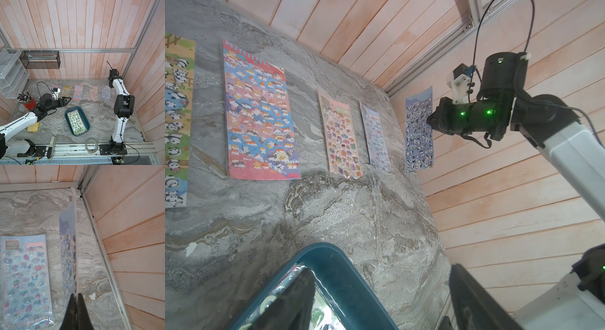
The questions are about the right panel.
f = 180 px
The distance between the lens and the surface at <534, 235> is 0.569 meters.
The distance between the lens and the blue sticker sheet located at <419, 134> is 0.467 meters.
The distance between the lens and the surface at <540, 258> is 0.562 meters.
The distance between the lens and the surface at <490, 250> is 0.631 meters.
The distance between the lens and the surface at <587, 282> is 0.287 meters.
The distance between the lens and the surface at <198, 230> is 0.195 meters.
